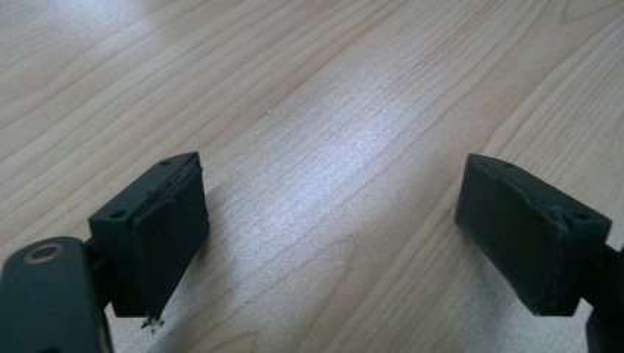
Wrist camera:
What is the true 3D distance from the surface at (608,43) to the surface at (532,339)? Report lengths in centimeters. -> 13.2
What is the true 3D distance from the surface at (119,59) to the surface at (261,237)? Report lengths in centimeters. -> 9.6
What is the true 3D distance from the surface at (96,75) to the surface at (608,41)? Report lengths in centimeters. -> 21.5
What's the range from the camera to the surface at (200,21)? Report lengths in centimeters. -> 13.9
